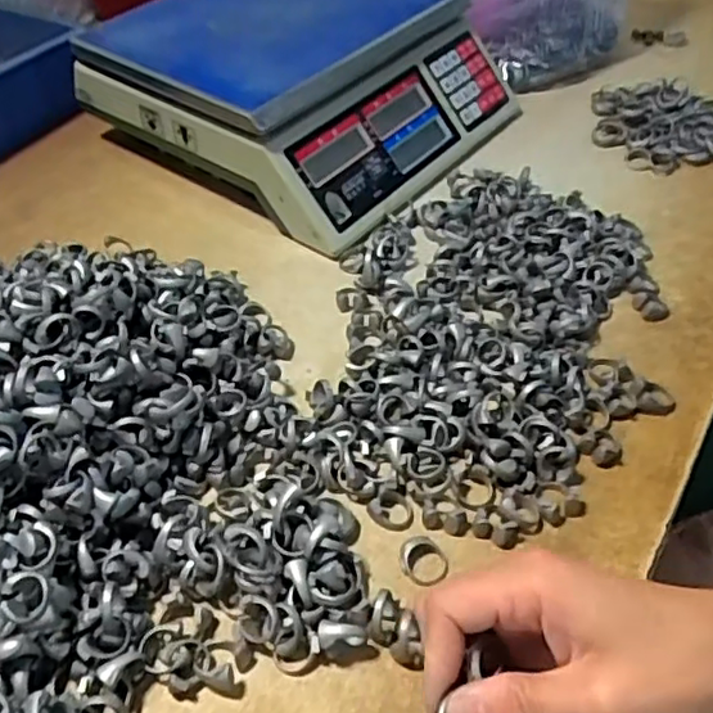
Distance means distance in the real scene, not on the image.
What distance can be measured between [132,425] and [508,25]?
58.2 centimetres

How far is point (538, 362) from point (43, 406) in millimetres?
296

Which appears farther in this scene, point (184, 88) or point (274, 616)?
point (184, 88)

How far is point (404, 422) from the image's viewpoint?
43.7 centimetres

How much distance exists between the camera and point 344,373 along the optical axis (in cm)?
48.3

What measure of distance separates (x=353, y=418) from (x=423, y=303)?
11.2 centimetres

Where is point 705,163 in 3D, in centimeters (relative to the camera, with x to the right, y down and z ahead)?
(30.5, -16.9, 65.3)

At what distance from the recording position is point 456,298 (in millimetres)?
532

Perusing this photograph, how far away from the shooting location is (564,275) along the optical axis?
53.7 cm

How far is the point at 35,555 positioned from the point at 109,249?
27.9cm

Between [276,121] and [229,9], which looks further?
[229,9]

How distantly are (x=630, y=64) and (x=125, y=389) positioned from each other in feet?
2.105

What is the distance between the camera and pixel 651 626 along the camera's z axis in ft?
0.824

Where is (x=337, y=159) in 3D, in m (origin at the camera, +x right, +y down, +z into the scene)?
(-0.015, -0.155, 0.583)

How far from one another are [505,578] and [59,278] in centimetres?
31.8

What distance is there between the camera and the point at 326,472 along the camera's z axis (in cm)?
42.9

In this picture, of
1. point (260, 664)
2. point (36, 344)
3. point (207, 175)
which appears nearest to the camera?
point (260, 664)

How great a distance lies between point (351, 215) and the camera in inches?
22.98

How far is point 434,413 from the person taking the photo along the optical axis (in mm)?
441

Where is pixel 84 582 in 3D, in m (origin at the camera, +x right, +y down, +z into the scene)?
(-0.135, 0.112, 0.371)

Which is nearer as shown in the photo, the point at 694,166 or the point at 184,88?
the point at 184,88

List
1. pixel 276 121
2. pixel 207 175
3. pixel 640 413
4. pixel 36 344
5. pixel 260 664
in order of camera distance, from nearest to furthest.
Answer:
pixel 260 664 < pixel 36 344 < pixel 640 413 < pixel 276 121 < pixel 207 175

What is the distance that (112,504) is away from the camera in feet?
1.240
